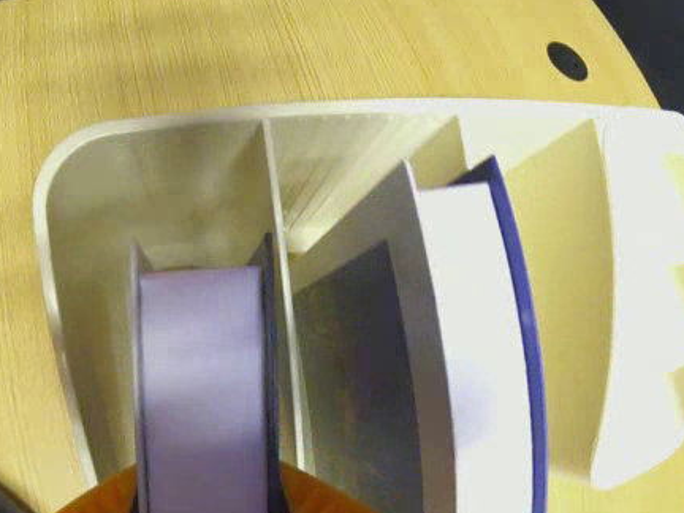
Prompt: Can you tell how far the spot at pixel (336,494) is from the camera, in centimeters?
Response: 11.9 centimeters

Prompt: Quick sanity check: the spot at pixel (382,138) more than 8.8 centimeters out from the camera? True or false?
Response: true

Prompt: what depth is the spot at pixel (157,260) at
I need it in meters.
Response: 0.312 meters

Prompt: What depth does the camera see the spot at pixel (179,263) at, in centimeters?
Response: 32.3 centimeters

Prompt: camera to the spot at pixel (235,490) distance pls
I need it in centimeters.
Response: 10.9 centimeters

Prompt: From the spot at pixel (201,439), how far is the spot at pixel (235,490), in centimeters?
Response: 1.7 centimeters

